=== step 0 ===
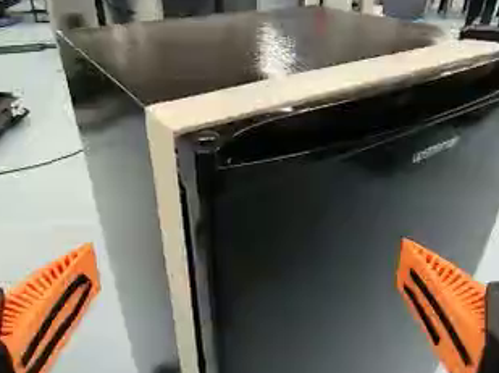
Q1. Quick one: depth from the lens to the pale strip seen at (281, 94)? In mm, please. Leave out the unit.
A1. 272

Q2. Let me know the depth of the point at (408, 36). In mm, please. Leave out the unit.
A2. 451

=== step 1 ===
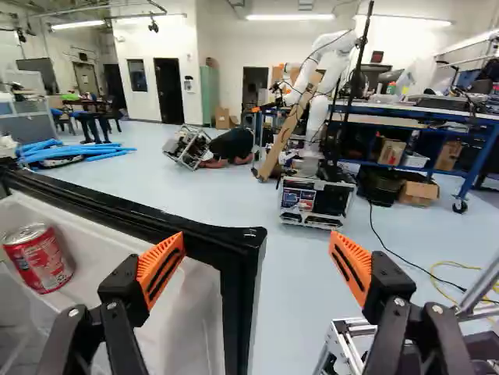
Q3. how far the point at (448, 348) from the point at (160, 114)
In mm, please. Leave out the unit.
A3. 7977

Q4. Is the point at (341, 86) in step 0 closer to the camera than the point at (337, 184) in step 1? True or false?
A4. True

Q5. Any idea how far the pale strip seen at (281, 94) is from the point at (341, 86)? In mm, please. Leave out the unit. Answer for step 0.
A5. 49

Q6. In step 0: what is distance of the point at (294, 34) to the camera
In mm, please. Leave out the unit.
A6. 442

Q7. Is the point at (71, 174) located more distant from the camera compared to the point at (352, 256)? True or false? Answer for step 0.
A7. True

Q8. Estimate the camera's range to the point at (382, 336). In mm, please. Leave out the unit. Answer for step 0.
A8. 478

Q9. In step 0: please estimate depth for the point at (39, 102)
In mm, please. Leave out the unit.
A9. 2452

